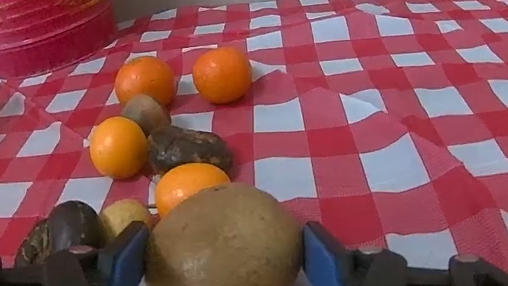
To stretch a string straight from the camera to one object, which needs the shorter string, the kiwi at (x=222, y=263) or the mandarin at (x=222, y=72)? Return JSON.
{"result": "the kiwi"}
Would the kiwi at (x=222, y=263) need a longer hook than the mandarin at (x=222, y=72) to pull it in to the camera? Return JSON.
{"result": "no"}
